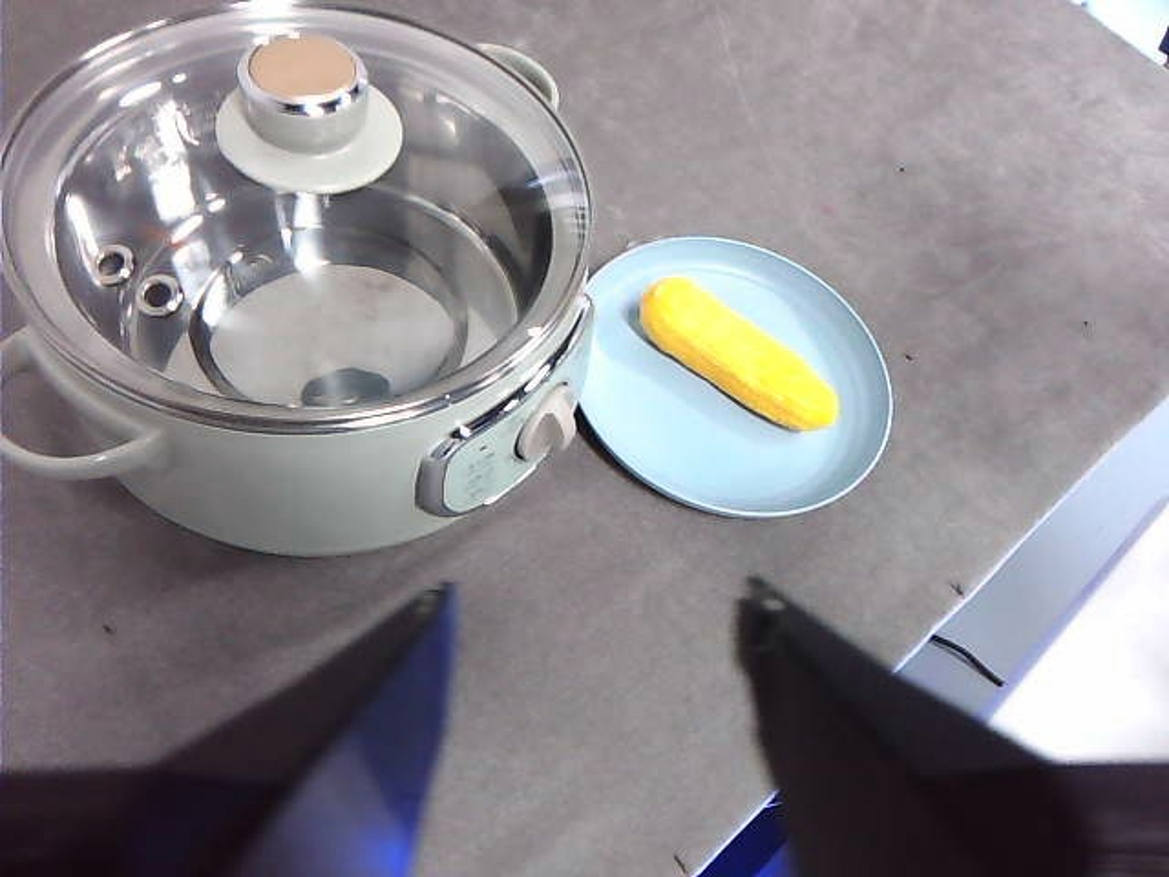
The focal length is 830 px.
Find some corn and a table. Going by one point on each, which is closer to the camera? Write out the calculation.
Corn: at (737, 353), depth ≈ 48.9 cm
Table: at (912, 165), depth ≈ 64.8 cm
Depths: 48.9 < 64.8
Closer: corn
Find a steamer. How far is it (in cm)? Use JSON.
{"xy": [311, 468], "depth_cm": 32.0}
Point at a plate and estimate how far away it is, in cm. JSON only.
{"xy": [678, 430], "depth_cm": 48.3}
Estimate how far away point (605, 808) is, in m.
0.381
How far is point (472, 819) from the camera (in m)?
0.370
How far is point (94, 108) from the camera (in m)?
0.357
